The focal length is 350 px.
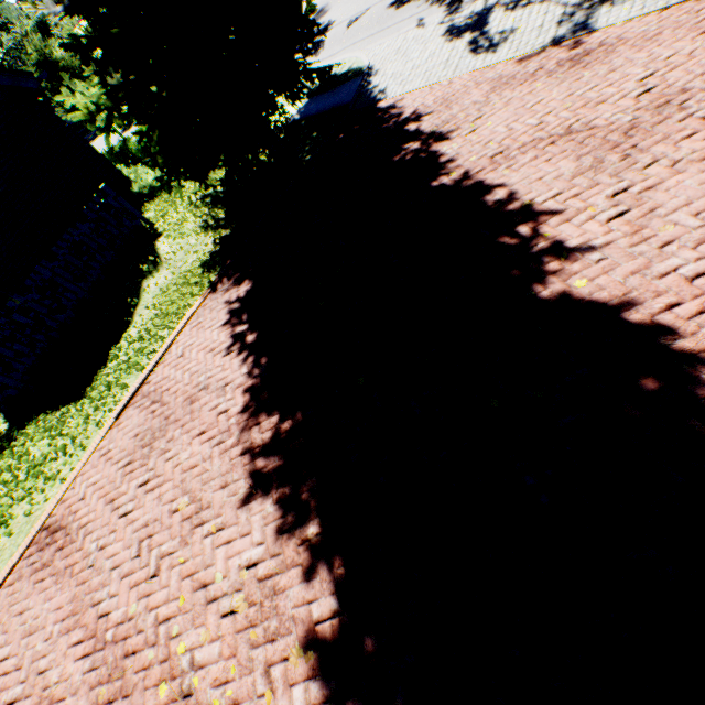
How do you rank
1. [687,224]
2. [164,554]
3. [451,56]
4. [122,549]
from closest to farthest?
[687,224], [164,554], [122,549], [451,56]

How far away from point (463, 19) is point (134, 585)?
45.8ft

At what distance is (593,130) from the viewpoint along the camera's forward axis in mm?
5051

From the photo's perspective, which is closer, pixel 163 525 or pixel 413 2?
pixel 163 525

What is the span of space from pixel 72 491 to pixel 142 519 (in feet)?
7.17

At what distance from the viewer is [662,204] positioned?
12.6ft

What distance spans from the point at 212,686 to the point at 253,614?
653mm

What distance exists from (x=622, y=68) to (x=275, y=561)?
856 centimetres

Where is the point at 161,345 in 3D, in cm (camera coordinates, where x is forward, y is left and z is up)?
(726, 394, 15)

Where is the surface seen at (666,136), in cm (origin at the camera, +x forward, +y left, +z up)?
(437, -390, 268)

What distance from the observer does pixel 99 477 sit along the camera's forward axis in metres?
5.72

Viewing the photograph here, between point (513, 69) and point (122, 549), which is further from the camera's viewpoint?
point (513, 69)

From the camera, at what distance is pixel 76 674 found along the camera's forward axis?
13.0 feet

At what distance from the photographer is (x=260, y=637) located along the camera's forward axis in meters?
3.21

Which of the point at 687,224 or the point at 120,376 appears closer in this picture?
the point at 687,224

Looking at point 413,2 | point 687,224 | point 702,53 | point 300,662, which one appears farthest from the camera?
point 413,2

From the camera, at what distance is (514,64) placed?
733cm

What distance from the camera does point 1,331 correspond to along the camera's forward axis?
8195 millimetres

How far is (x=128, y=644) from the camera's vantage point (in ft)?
12.6

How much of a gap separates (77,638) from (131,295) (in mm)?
7331

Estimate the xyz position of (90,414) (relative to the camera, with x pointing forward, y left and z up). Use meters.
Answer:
(7.01, 5.20, -1.24)

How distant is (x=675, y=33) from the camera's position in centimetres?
550

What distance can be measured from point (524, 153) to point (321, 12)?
1852 centimetres
